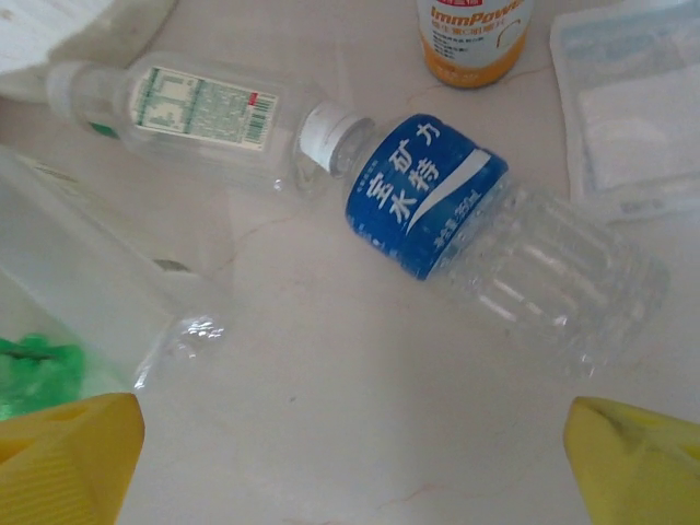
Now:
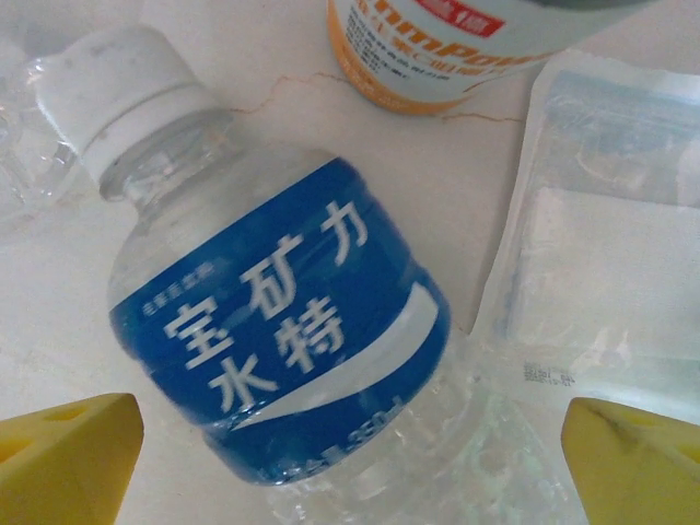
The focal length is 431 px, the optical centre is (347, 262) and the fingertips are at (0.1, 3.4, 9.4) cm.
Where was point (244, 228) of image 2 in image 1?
[384, 145]
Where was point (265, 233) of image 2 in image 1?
[393, 143]
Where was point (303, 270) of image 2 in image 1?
[412, 150]
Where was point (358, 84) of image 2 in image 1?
[449, 79]
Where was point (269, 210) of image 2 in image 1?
[392, 135]
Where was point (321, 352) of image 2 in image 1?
[430, 180]
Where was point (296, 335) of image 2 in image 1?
[417, 175]
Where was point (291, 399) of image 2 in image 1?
[424, 204]
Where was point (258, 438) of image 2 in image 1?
[415, 228]
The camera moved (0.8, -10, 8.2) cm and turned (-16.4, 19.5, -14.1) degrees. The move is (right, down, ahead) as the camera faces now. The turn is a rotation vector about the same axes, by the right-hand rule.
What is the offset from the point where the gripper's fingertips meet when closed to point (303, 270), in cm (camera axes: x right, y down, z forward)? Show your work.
Same point in image 1: (412, 150)
Lens distortion: small
With the camera's turn undone = (412, 150) rotated by (16.4, -19.5, 14.1) degrees = (309, 8)
Shift in y = 8 − 270 = -262 px
Pixels from centre = 8 − 262 = -254 px
Depth = (focal length × move down − pixels from centre × move ahead) ÷ shift = (431 × (-10) − (-254) × 8.2) ÷ (-262) = (-4310 − (-2082.8)) ÷ (-262) = -2227.2 ÷ (-262) = 8.5 cm
Right of the camera = (x − centre x) × depth ÷ focal length = (303 − 347) × 8.5 ÷ 431 = -0.9 cm
Down from the camera = (y − centre y) × depth ÷ focal length = (270 − 262) × 8.5 ÷ 431 = 0.2 cm
From the fingertips = (right, down, depth) − fingertips = (-0.9, 0.2, 8.5) − (0.1, 3.4, 9.4) = (-1.0, -3.2, -0.9) cm
If I closed now, would that point be between the fingertips? no
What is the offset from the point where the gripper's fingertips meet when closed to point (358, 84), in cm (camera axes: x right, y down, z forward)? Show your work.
Same point in image 1: (449, 79)
Lens distortion: small
With the camera's turn undone = (449, 79) rotated by (16.4, -19.5, 14.1) degrees = (369, -60)
Shift in y = -60 − 84 = -144 px
Pixels from centre = -60 − 262 = -322 px
Depth = (focal length × move down − pixels from centre × move ahead) ÷ shift = (431 × (-10) − (-322) × 8.2) ÷ (-144) = (-4310 − (-2640.4)) ÷ (-144) = -1669.6 ÷ (-144) = 11.6 cm
Right of the camera = (x − centre x) × depth ÷ focal length = (358 − 347) × 11.6 ÷ 431 = 0.3 cm
Down from the camera = (y − centre y) × depth ÷ focal length = (84 − 262) × 11.6 ÷ 431 = -4.8 cm
From the fingertips = (right, down, depth) − fingertips = (0.3, -4.8, 11.6) − (0.1, 3.4, 9.4) = (0.2, -8.2, 2.2) cm
If I closed now, would that point be between the fingertips? no
